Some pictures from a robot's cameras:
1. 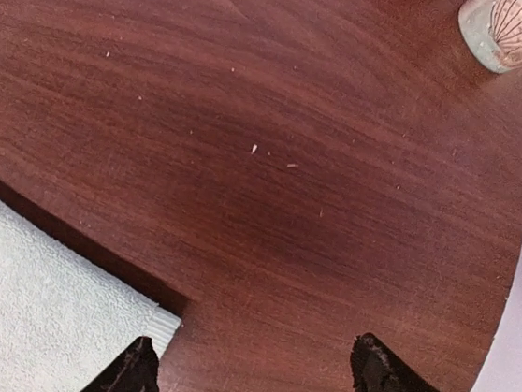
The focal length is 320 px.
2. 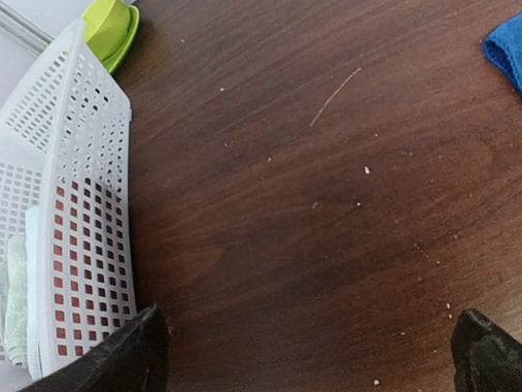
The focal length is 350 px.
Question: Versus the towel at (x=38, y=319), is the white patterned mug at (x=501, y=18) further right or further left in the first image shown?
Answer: right

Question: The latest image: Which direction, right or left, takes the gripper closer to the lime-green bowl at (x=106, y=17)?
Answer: left

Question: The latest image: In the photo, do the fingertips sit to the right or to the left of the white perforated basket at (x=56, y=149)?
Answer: right

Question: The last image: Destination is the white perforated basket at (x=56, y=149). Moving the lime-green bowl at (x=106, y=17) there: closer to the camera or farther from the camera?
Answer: closer

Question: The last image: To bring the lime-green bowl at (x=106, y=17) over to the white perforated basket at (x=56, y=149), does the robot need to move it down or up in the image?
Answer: down

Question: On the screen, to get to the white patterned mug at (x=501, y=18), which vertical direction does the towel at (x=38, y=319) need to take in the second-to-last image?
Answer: up

